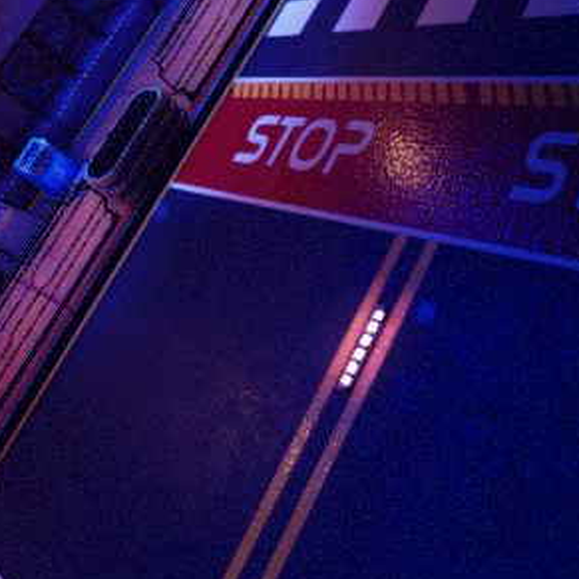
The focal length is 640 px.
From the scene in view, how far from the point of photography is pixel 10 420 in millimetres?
11275

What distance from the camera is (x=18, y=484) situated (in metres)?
10.6

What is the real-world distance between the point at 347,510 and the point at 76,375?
5.87 metres

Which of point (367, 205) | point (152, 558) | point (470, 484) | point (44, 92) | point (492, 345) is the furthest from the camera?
point (44, 92)

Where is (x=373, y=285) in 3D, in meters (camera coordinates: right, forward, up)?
(1.10, 8.45, 0.08)

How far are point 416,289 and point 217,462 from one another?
3.45 meters

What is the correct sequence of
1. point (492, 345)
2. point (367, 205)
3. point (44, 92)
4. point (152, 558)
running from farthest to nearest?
1. point (44, 92)
2. point (367, 205)
3. point (152, 558)
4. point (492, 345)

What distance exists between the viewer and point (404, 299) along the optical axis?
8080 millimetres

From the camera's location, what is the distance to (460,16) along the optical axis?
992cm

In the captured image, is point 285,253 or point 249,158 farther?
point 249,158

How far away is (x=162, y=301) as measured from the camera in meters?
10.7

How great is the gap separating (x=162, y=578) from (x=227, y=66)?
939 centimetres

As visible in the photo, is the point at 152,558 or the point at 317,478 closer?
the point at 317,478

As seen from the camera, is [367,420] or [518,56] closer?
[367,420]

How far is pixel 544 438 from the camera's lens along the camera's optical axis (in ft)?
21.1

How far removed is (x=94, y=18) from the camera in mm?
15466

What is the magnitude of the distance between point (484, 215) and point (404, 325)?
1.71 metres

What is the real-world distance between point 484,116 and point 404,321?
316cm

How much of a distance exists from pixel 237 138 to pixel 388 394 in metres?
6.18

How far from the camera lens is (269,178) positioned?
10676 millimetres

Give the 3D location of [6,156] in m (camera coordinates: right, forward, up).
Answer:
(-6.64, 14.62, 3.16)

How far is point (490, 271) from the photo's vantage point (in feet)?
24.9

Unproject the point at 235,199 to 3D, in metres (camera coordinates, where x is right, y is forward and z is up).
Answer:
(-0.94, 10.90, 1.57)
